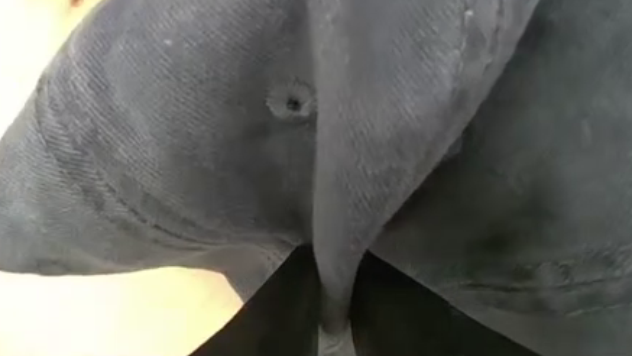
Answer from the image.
1. Tell me the distance between the camera and point (198, 119). No need to be exact.
That's 82 millimeters.
2. Point (127, 91) is how far from point (117, 142)? No need to be exact.
They're about 9 millimeters apart.
3. Which would the camera see as farther away: point (201, 349) or point (117, 142)?
Point (117, 142) sits farther back.
4. How much is the distance from point (201, 349) to point (570, 249)? No need to be exact.
The distance is about 87 millimeters.
5. Which has the larger distance to the camera, point (127, 91) or point (570, 249)?
It's point (570, 249).
6. Guess how far point (201, 175) is from the lens. No need to be exact.
Point (201, 175) sits about 88 millimeters away.
7. distance point (198, 119) and point (201, 175)
No need to be exact.
Around 12 millimeters, point to point.
8. How much distance separates the camera from point (342, 335)? No need to be exact.
That's 93 millimeters.
